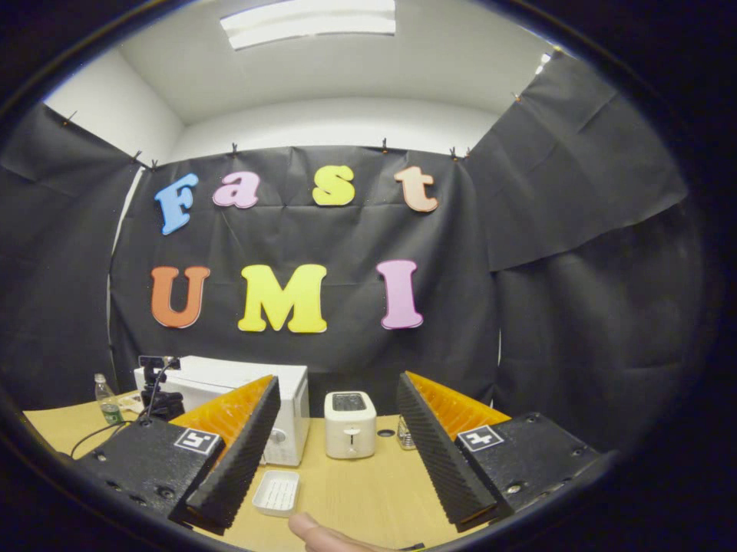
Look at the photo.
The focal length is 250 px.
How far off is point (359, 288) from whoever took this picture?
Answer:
98.2 centimeters
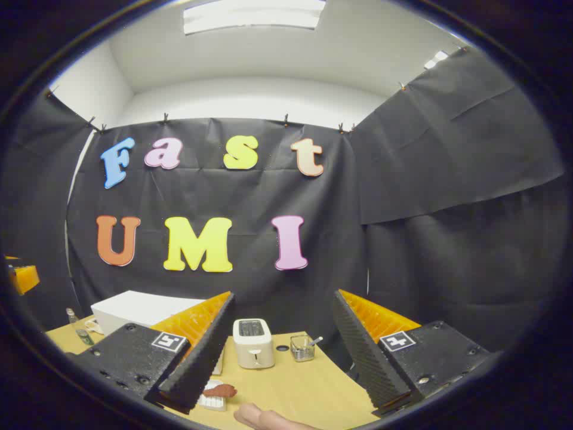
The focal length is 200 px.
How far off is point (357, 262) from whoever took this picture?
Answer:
99.2 centimeters
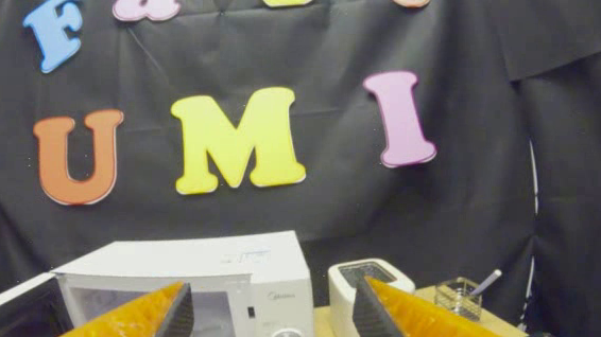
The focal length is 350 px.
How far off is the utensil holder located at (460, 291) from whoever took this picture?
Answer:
65.2 centimeters
